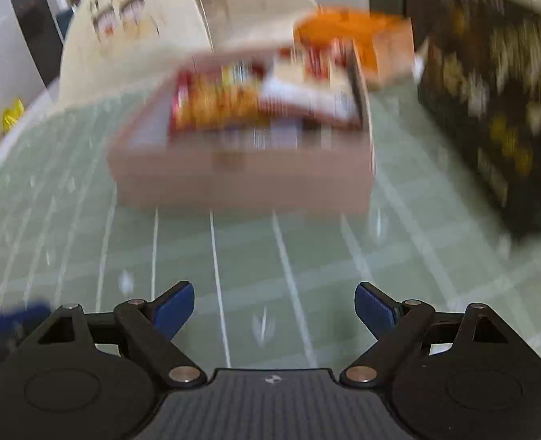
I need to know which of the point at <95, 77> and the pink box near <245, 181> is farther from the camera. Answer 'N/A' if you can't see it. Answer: The point at <95, 77>
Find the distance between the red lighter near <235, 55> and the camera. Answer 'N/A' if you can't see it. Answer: N/A
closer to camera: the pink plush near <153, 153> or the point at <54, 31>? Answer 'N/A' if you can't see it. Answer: N/A
